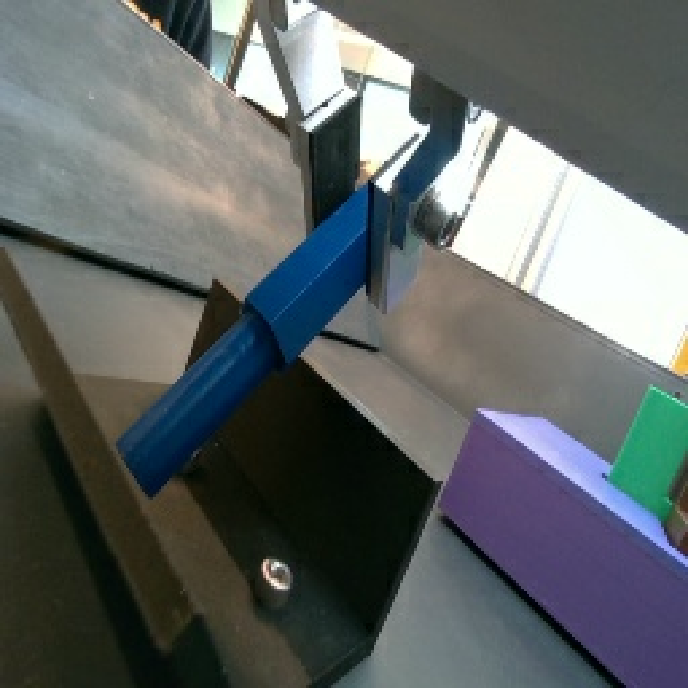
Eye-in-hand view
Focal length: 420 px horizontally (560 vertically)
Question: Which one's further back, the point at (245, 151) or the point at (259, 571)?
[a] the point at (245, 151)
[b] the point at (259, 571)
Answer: a

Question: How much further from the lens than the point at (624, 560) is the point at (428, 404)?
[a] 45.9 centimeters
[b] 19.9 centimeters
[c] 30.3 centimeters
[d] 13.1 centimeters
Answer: c

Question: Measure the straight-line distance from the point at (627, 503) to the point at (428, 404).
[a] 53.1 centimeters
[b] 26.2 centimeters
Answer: b

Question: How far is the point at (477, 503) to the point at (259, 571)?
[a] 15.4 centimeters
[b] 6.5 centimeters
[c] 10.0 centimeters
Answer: a

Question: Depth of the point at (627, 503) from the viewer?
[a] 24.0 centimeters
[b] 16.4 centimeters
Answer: a

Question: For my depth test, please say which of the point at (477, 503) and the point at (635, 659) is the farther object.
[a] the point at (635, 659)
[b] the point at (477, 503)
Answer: b

